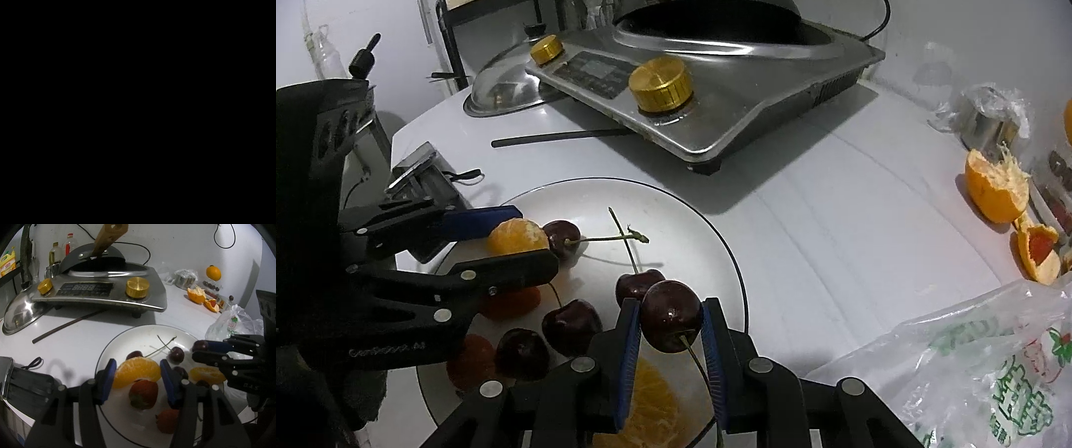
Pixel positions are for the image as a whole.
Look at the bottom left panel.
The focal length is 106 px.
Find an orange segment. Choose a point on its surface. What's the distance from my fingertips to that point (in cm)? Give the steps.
Where the fingertips would meet: pixel (137, 363), depth: about 13.1 cm
Orange segment: pixel (137, 371), depth: about 10.7 cm
Forward = object depth - fingertip depth = 10.7 - 13.1 = -2.4 cm
Right of the fingertips: about 0.0 cm
Down from the fingertips: about 0.4 cm
Straight-line distance = sqrt(forward^2 + right^2 + down^2) = sqrt((-2.4)^2 + 0.0^2 + 0.4^2) = 2.4 cm
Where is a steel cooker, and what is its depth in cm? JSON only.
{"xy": [103, 292], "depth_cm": 17.3}
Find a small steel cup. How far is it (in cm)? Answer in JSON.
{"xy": [185, 279], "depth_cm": 46.8}
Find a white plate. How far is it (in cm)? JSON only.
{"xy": [120, 342], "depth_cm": 14.9}
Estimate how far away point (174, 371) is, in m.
0.093
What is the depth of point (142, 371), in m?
0.108
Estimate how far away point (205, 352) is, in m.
0.119
